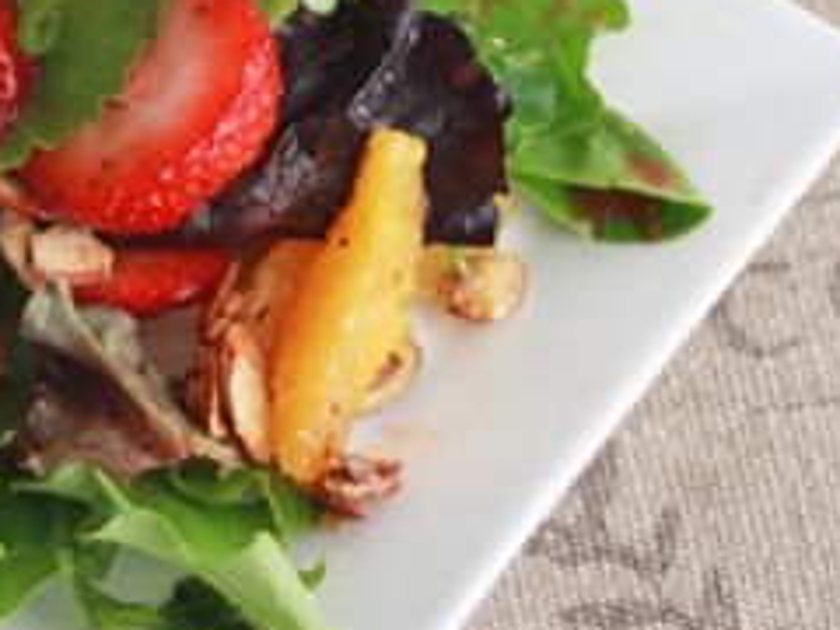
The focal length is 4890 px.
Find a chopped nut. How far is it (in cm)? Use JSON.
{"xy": [243, 393], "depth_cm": 61.4}
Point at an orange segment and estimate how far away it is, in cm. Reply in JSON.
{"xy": [351, 306], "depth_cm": 61.7}
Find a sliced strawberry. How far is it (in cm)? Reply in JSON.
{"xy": [173, 113], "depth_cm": 61.7}
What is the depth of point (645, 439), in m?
0.654
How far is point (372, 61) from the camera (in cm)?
63.5
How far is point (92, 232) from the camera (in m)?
0.628
